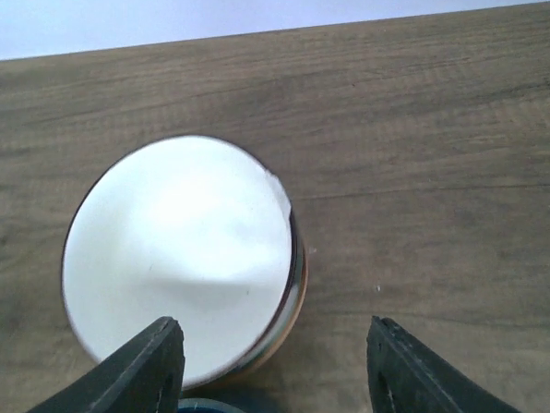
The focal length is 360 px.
Input: Please give distance of the cream bowl seen at (179, 256) from the spot at (517, 380). No need to be exact.
Output: approx. 0.22 m
Input: What's the camera depth reading for the cream bowl seen at (179, 256)? No need to be exact.
Output: approx. 0.17 m
Input: Taking depth into account, what's the distance between the spot at (5, 209) and the spot at (492, 37)? No need to be exact.
Output: approx. 0.43 m
Input: How far back from the lens is the spot at (517, 380)? No need to be exact.
Output: approx. 0.22 m
Input: does the spot at (508, 260) exceed 0.43 m in distance from the camera
Output: no
Input: how far the spot at (267, 185) from the spot at (508, 260)
No need to be exact.
Output: approx. 0.19 m
Input: Need depth of the spot at (446, 236) from the camera. No need to be exact.
Output: approx. 0.25 m
